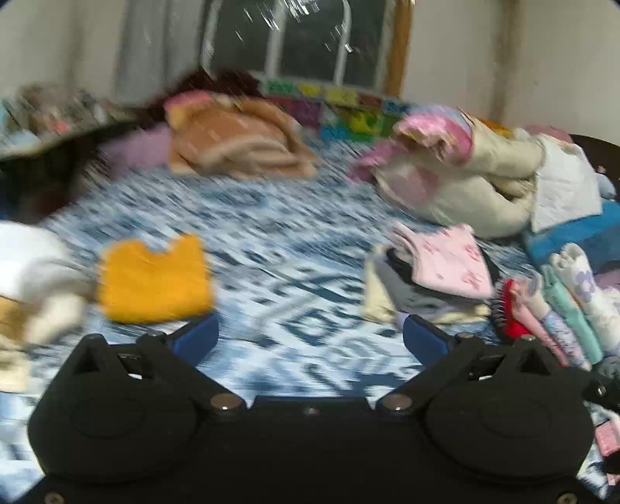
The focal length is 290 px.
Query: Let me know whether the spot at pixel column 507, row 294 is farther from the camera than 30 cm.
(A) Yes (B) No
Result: (A)
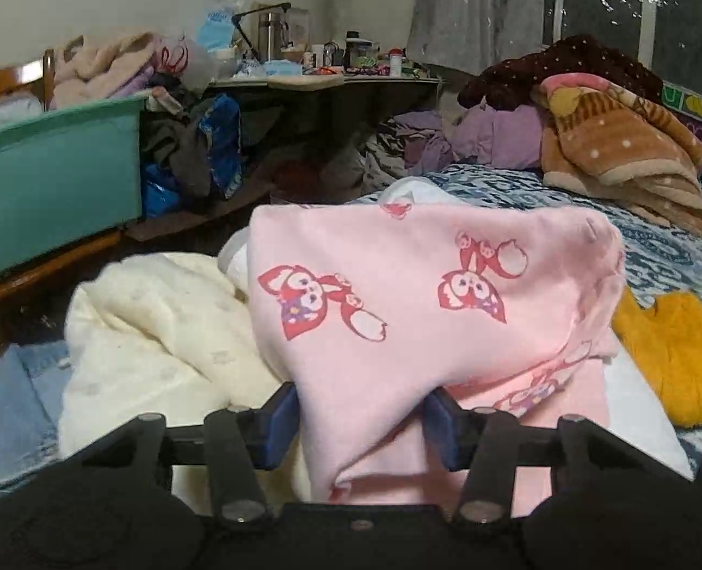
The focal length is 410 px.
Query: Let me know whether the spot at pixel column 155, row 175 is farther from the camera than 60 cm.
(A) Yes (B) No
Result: (A)
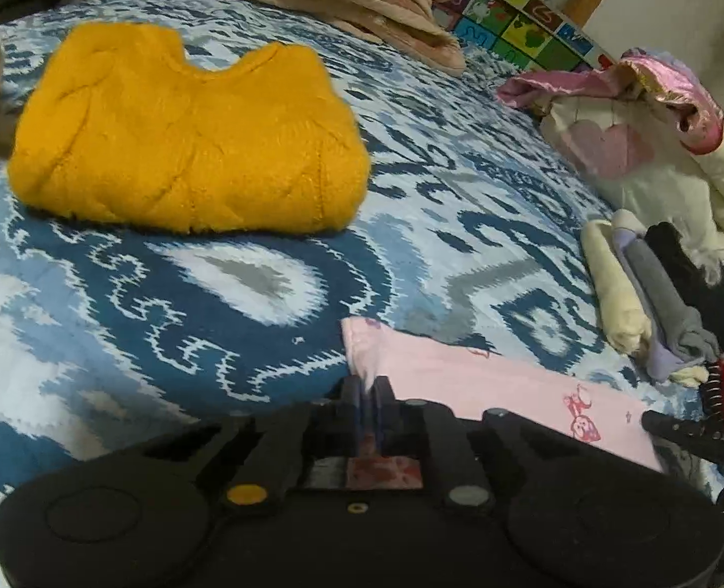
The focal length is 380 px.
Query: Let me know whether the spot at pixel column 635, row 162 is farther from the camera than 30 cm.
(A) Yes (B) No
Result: (A)
